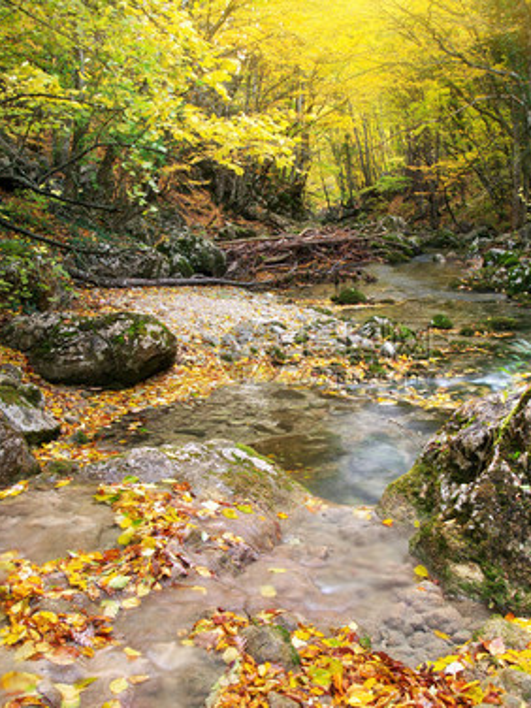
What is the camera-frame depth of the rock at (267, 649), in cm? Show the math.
Opposite edges: (242, 640), (297, 651)
Actual size across the line of sight ≈ 25.3 cm
Size in the image = sqrt((297 - 242)^2 + (651 - 640)^2) = 56 px
Focal length ≈ 510 px
Distance from the camera = focal length * actual size / size in the image = 510 * 25.3 / 56 = 230.4 cm
